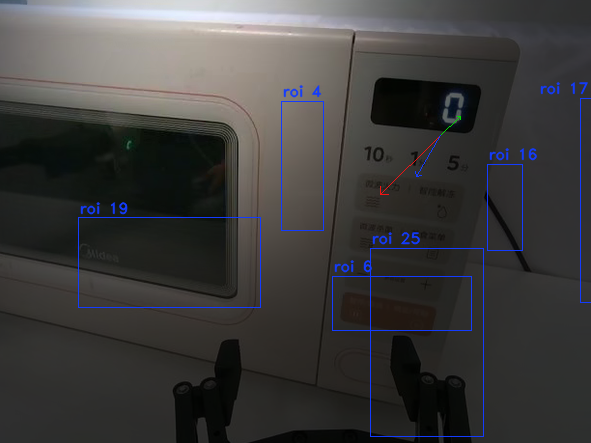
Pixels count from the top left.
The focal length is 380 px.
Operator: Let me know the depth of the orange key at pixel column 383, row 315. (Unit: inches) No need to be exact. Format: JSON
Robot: {"value_in": 10}
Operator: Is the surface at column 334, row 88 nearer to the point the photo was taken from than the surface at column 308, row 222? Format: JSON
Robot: {"value": true}
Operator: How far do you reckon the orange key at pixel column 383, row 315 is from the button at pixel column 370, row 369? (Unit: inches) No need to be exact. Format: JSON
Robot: {"value_in": 2}
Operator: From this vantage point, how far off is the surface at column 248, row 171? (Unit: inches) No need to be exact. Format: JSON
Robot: {"value_in": 9}
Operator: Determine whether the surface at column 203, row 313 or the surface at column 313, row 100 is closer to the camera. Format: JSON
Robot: {"value": "surface at column 313, row 100"}
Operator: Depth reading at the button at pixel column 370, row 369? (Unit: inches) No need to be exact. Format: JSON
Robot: {"value_in": 10}
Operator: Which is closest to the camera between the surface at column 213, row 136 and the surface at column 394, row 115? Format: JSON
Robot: {"value": "surface at column 394, row 115"}
